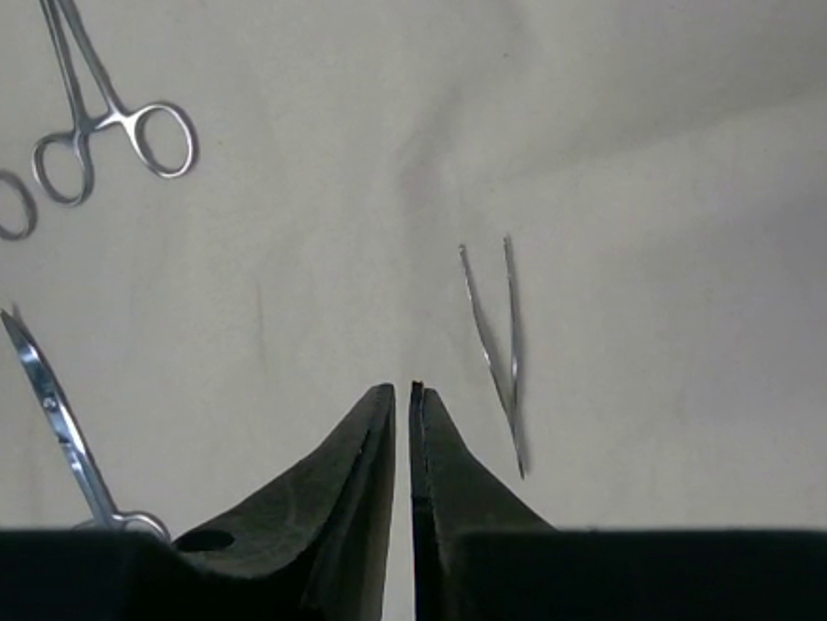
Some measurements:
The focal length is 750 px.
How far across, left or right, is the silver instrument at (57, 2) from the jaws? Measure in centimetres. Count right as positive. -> -13.6
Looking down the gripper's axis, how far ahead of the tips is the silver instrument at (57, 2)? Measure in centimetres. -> 18.6
